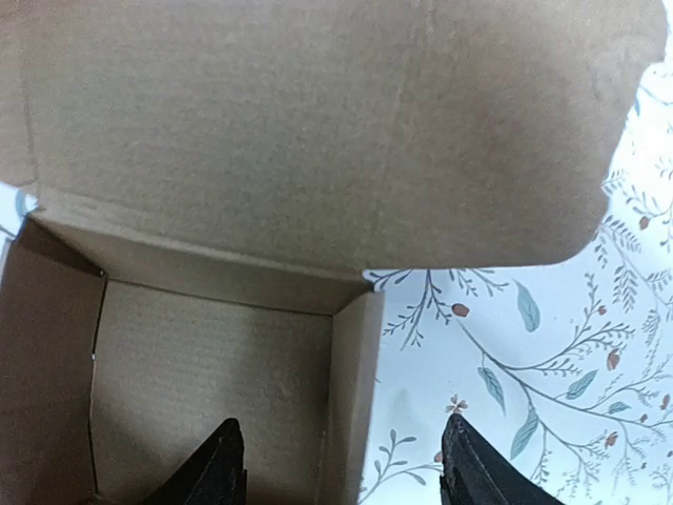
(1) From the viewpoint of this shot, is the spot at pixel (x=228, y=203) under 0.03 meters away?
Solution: No
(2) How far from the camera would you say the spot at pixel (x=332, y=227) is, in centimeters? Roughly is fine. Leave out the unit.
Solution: 8
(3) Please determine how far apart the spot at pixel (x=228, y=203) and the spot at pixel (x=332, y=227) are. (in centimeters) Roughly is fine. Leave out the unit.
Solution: 2
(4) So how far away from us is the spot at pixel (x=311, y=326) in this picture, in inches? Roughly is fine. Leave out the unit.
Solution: 5
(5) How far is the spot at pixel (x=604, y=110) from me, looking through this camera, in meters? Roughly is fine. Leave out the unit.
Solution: 0.05
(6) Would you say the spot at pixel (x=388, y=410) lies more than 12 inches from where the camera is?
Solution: No
